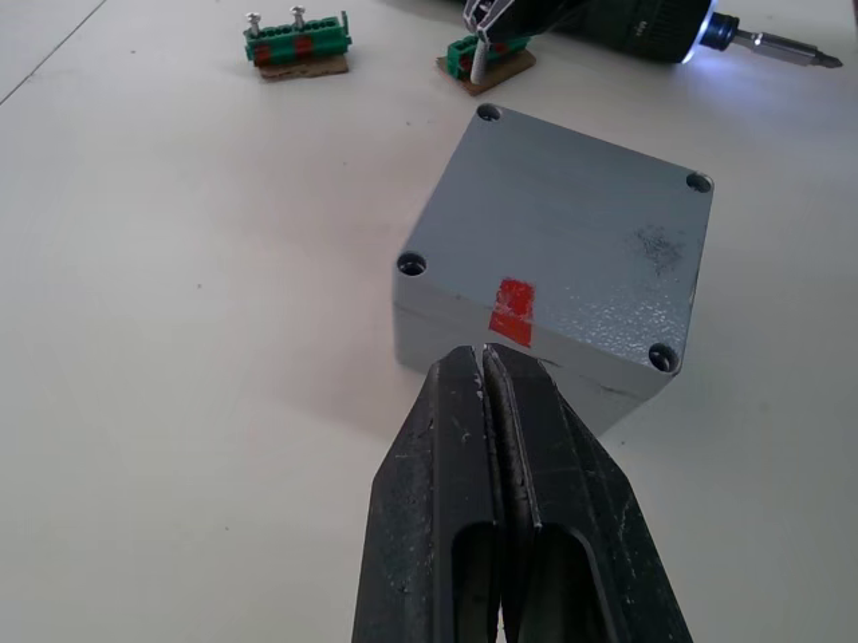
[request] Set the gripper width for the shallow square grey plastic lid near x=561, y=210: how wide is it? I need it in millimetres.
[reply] Approximately 72mm.
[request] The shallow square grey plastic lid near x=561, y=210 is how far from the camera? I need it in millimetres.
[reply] 142mm.
